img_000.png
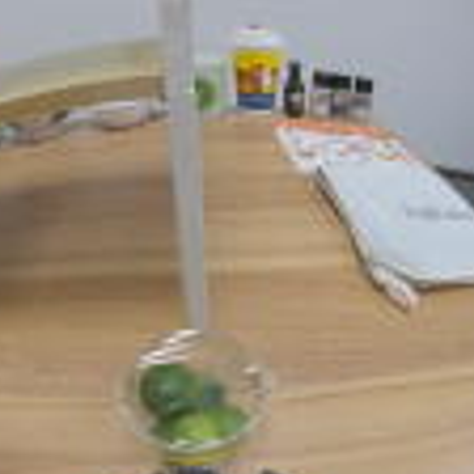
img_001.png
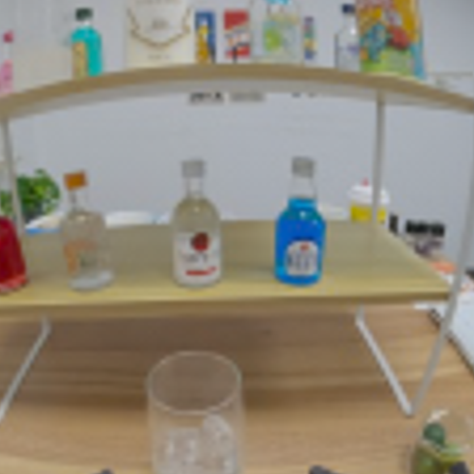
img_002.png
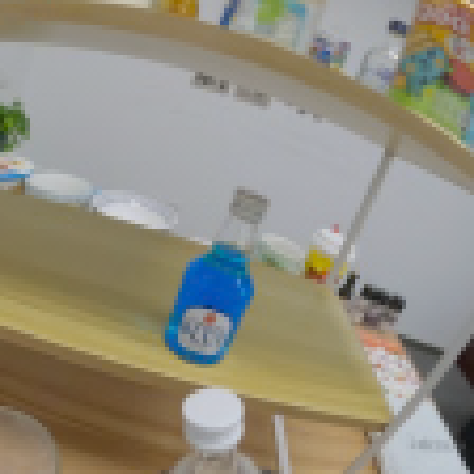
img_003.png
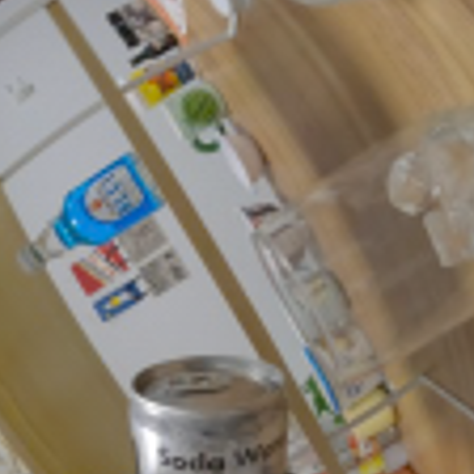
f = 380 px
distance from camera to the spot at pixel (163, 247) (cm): 200.8
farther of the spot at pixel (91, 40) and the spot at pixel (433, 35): spot at pixel (91, 40)
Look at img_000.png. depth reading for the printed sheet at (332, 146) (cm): 50.4
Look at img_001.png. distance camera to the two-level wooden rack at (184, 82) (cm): 24.1
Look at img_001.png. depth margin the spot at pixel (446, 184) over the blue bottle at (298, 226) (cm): 191.4
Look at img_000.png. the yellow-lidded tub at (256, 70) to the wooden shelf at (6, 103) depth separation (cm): 40.7
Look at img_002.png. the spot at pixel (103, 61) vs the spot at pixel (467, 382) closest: spot at pixel (103, 61)
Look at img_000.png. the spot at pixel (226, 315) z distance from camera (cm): 24.4
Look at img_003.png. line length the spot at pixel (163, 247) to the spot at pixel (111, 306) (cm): 44.8
